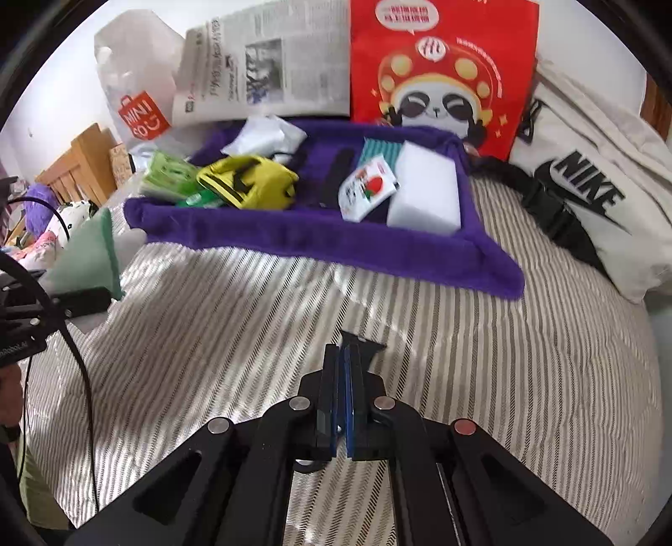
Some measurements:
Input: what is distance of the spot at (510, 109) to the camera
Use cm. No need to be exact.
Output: 22
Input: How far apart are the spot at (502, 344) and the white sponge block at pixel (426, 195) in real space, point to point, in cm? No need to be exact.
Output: 12
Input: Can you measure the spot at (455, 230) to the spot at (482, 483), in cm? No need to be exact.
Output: 17
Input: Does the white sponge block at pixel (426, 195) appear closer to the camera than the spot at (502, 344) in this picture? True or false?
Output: false
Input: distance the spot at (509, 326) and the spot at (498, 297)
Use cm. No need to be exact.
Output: 3
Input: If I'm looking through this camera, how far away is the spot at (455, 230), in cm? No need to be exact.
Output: 17
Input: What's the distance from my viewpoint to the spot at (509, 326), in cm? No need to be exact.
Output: 16
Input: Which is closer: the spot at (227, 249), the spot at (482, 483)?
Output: spot at (482, 483)
